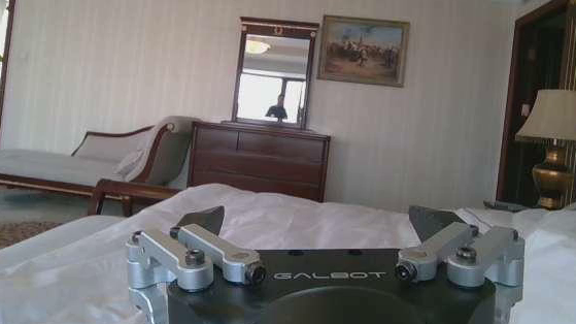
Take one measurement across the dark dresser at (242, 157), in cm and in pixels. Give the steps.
True size ≈ 111.9 cm
Opposite edges: (190, 152), (326, 167)
Apparent size = sqrt((326 - 190)^2 + (167 - 152)^2) = 137 px
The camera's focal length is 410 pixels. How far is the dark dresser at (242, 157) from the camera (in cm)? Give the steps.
Distance from the camera = focal length * true size / apparent size = 410 * 111.9 / 137 = 334.9 cm
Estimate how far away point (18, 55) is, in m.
3.918
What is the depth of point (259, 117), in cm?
375.3
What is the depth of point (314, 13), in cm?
375.9
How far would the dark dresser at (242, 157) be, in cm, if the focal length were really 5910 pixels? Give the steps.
Distance from the camera = focal length * true size / apparent size = 5910 * 111.9 / 137 = 4827.2 cm
